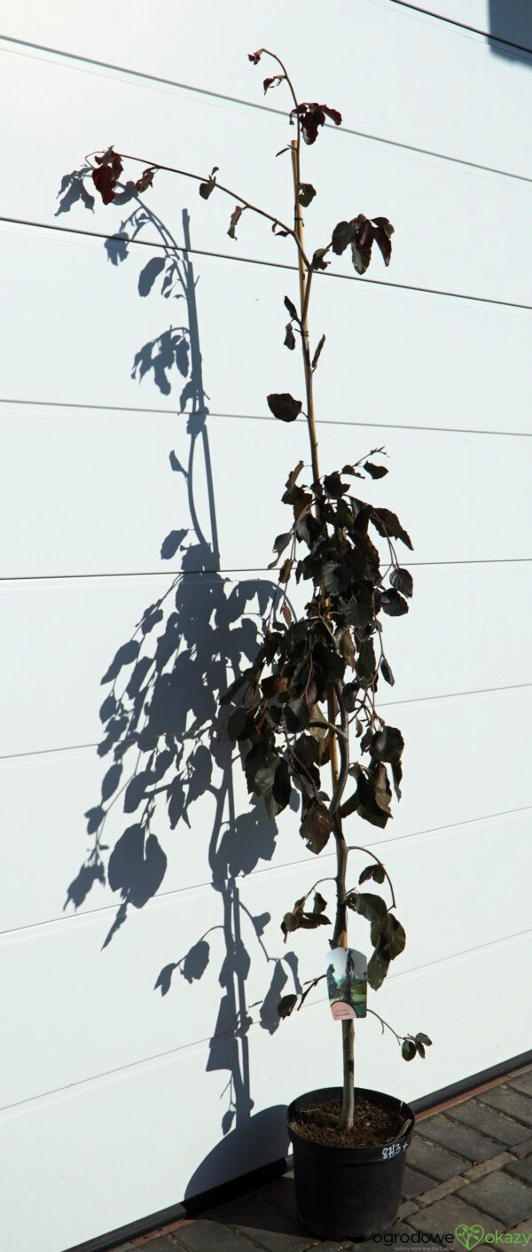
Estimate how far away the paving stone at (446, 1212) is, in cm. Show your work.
Edge pixels: (407, 1224), (493, 1219)
Physical size ≈ 17.3 cm
Size in pixels = √((493 - 407)² + (1224 - 1219)²) = 86 px
Focal length ≈ 1130 px
Depth = focal length · physical size / size in pixels = 1130 · 17.3 / 86 = 227.3 cm
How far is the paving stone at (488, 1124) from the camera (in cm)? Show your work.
Edge pixels: (456, 1106), (526, 1139)
Physical size ≈ 18.5 cm
Size in pixels = √((526 - 456)² + (1139 - 1106)²) = 77 px
Depth = focal length · physical size / size in pixels = 1130 · 18.5 / 77 = 271.5 cm
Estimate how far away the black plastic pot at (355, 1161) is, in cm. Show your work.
Edge pixels: (359, 1087), (358, 1241)
Physical size ≈ 29.9 cm
Size in pixels = √((359 - 358)² + (1241 - 1087)²) = 154 px
Depth = focal length · physical size / size in pixels = 1130 · 29.9 / 154 = 219.4 cm
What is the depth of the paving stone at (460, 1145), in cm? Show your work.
Edge pixels: (412, 1141), (499, 1151)
Physical size ≈ 20.2 cm
Size in pixels = √((499 - 412)² + (1151 - 1141)²) = 88 px
Depth = focal length · physical size / size in pixels = 1130 · 20.2 / 88 = 259.4 cm
